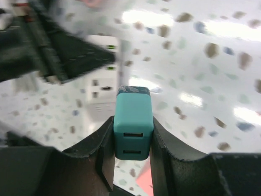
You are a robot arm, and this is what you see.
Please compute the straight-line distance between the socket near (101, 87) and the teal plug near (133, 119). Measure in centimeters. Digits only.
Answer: 16.6
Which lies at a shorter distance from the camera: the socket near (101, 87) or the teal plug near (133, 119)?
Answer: teal plug
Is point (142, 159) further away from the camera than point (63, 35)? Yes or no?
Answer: no
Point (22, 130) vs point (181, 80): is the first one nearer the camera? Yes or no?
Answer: no
